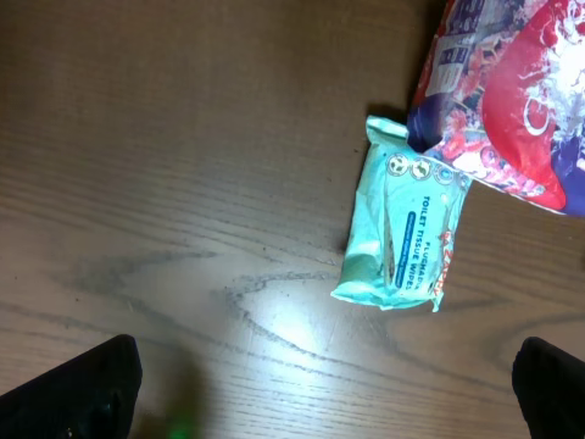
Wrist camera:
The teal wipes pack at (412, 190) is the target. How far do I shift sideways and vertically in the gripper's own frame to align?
Move the gripper 5.5 centimeters to the right and 2.0 centimeters down.
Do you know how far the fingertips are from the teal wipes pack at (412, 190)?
Close to 17.0 centimeters.
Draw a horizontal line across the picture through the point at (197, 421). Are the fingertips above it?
Yes.
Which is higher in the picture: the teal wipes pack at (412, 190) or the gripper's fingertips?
In the picture, the teal wipes pack at (412, 190) appears higher than the gripper's fingertips.
